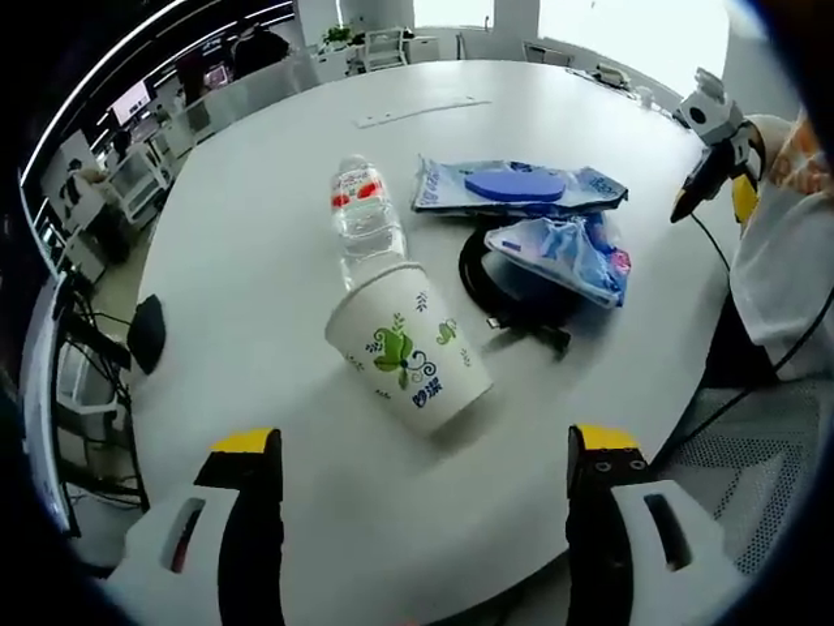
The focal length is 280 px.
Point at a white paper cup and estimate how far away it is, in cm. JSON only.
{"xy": [392, 326], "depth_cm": 12.7}
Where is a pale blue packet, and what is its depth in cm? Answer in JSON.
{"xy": [592, 192], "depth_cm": 22.6}
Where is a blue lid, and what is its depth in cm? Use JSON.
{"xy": [499, 185], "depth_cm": 24.4}
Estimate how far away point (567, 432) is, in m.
0.154
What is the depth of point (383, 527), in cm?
13.1
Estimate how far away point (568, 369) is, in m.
0.176
